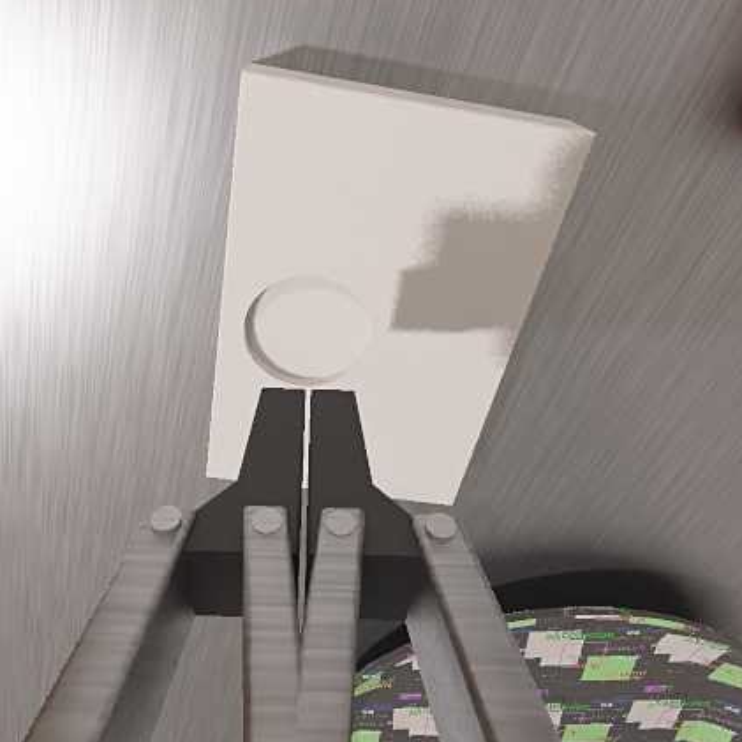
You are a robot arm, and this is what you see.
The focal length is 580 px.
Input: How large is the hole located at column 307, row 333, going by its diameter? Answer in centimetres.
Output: 3
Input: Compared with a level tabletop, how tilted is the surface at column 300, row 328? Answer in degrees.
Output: 0
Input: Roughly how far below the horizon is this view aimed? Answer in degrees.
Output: 56
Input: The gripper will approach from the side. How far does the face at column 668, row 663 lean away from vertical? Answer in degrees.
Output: 90
